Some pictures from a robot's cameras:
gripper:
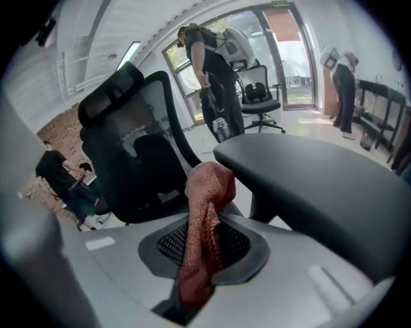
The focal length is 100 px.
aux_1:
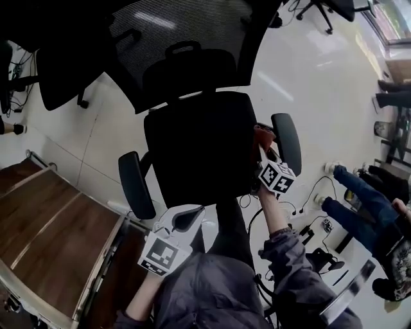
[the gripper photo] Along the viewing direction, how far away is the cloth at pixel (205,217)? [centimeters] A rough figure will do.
Looks like 6 centimeters.

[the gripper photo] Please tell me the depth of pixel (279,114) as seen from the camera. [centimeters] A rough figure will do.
136 centimeters or so.

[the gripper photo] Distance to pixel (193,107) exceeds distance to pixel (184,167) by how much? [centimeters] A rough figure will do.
By about 249 centimeters.

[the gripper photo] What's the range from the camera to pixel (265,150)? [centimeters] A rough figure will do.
Roughly 9 centimeters.

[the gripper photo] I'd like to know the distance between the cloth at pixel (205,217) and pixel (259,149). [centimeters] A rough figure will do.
My estimate is 8 centimeters.

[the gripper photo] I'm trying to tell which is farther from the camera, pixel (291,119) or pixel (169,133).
Probably pixel (291,119).

